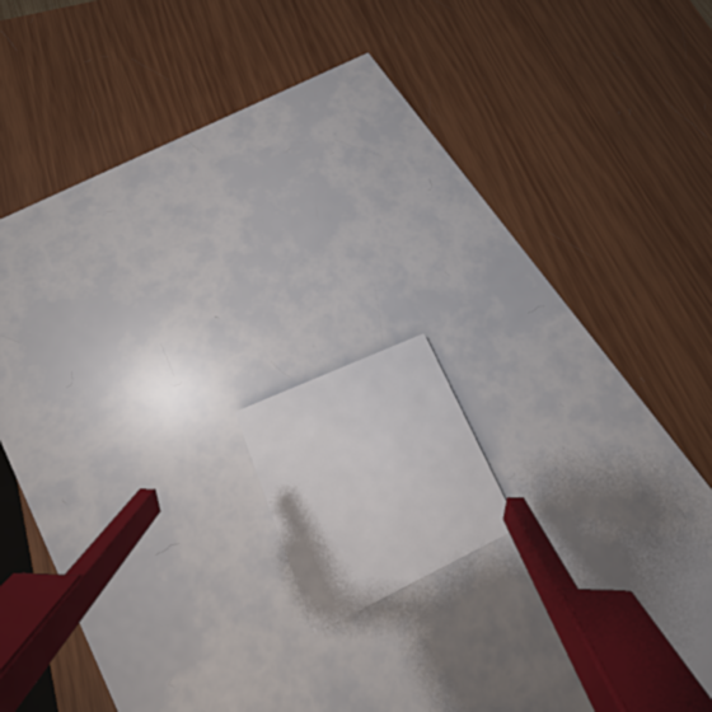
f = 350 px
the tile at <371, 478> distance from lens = 17.7 cm
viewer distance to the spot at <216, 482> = 17.9 cm
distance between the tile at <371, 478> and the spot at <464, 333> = 9.6 cm
